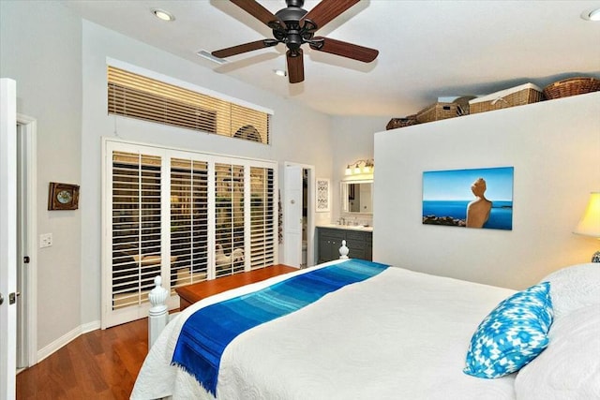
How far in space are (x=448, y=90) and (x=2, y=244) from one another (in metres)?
4.37

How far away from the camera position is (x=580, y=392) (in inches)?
29.2

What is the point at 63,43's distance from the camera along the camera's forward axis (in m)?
2.69

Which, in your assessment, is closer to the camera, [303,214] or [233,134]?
[233,134]

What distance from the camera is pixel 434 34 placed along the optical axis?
253 cm

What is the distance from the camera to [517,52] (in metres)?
2.71

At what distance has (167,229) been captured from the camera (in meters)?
3.50

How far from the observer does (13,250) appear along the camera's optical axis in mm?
1450

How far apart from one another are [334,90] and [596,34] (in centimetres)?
260

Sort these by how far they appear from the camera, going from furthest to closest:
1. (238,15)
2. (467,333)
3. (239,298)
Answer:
(238,15)
(239,298)
(467,333)

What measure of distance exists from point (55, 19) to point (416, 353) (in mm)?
3746

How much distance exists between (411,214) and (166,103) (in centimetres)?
341

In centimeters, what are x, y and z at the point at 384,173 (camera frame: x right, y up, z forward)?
(121, 37, 418)

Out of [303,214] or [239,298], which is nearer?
[239,298]

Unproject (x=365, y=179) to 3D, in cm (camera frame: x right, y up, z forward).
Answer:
(122, 39, 550)

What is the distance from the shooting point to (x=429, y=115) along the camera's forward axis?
12.5 ft

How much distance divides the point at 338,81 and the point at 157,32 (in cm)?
210

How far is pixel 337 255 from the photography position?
17.3ft

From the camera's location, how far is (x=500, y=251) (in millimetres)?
3184

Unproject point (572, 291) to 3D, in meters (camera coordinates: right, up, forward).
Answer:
(1.21, -0.41, 1.31)

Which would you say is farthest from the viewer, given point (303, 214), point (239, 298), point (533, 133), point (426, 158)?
point (303, 214)

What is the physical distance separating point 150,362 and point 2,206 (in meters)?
1.08

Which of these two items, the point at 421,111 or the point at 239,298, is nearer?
the point at 239,298
